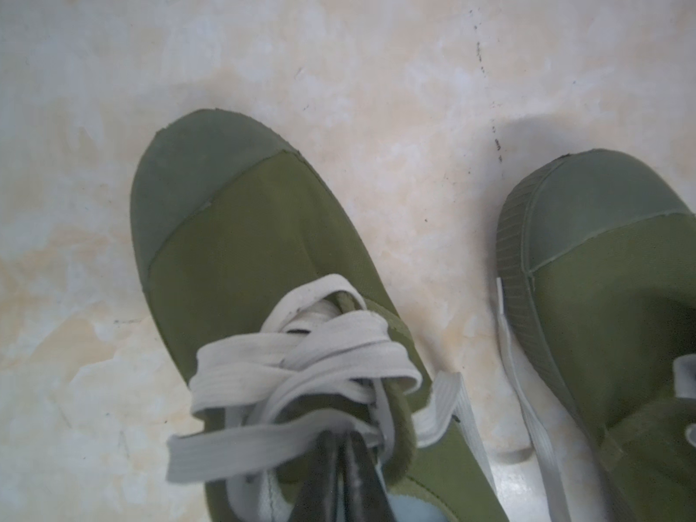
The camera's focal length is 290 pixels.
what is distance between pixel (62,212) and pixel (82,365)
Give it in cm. That's roughly 7.7 centimeters.
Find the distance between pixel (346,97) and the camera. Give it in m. Its depth is about 0.169 meters.
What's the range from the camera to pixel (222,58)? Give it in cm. About 16.1 centimeters.
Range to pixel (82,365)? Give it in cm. Looks like 14.4 centimeters.
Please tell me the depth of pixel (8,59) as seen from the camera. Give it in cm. It's roughly 14.6 centimeters from the lens.
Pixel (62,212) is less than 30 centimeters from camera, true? Yes.
